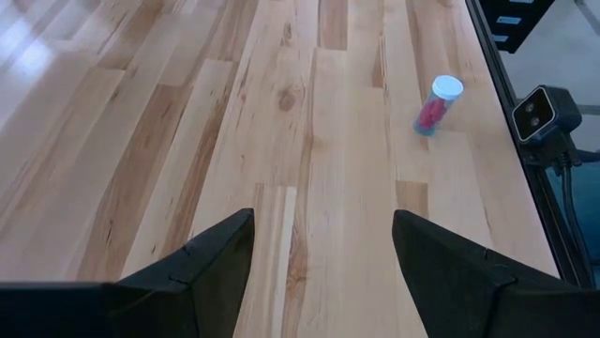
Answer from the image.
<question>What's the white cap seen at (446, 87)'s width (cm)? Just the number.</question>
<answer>2.7</answer>
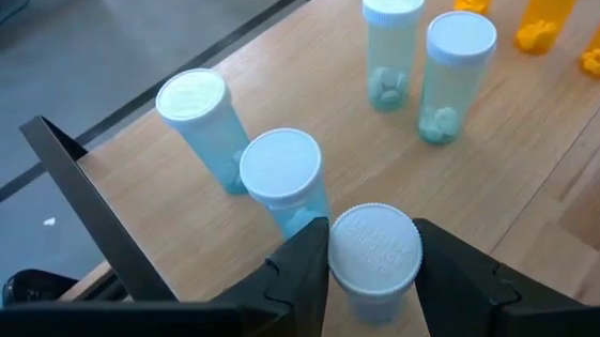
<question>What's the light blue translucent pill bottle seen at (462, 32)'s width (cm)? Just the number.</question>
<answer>2.4</answer>
